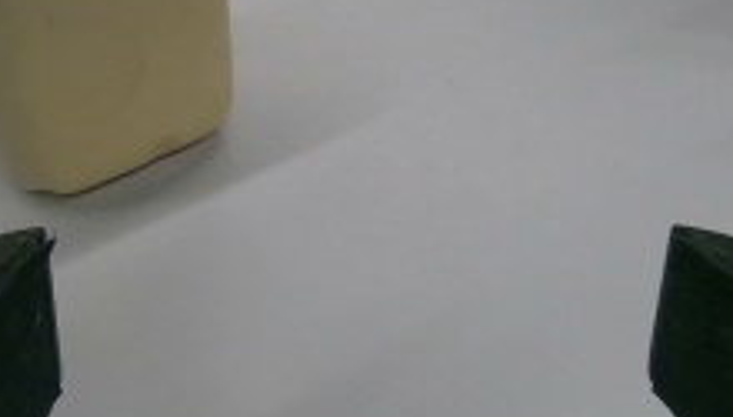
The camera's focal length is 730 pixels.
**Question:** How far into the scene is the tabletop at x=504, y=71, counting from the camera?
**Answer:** 0.295 metres

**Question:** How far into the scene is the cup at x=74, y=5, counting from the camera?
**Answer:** 0.181 metres

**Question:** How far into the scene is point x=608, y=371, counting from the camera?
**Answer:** 0.206 metres

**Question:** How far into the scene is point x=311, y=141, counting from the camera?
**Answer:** 0.259 metres

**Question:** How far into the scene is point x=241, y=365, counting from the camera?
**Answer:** 0.196 metres

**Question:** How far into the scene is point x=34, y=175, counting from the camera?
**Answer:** 0.215 metres

